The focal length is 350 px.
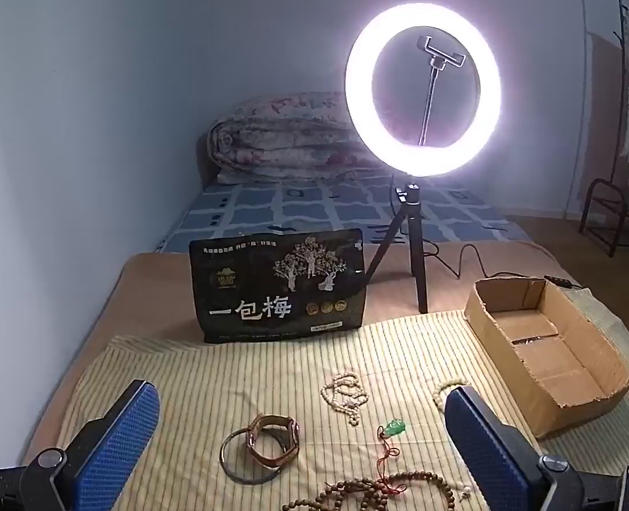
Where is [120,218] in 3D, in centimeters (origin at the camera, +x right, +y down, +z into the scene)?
(-39.2, -8.3, 63.2)

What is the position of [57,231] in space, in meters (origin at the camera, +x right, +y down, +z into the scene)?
(-0.383, -0.046, 0.420)

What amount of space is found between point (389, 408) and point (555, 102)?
7.067 feet

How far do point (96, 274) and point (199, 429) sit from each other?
1.191 feet

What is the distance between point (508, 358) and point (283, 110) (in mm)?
1076

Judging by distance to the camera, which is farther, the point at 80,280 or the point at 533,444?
the point at 80,280

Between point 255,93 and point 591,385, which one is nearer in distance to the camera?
point 591,385

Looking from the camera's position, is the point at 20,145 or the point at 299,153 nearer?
the point at 20,145

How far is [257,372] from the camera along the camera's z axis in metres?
0.42

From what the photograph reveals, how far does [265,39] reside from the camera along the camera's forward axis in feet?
4.52

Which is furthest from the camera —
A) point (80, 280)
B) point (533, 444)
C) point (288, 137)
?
point (288, 137)

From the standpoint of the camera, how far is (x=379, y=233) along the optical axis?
2.795ft

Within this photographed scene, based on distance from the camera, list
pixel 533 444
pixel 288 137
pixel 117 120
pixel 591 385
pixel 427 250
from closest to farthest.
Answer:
1. pixel 533 444
2. pixel 591 385
3. pixel 117 120
4. pixel 427 250
5. pixel 288 137

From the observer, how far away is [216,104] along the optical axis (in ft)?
4.87

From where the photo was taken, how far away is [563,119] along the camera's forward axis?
1637mm

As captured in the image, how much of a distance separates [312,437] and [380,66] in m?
0.45

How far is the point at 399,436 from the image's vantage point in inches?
13.23

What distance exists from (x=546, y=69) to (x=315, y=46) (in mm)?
1360

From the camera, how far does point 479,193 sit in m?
1.87

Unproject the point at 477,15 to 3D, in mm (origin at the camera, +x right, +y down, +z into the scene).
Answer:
(875, -1302, 1399)

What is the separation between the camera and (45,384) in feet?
1.16

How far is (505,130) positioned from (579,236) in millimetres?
775

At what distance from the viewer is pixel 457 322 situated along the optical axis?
0.51 m
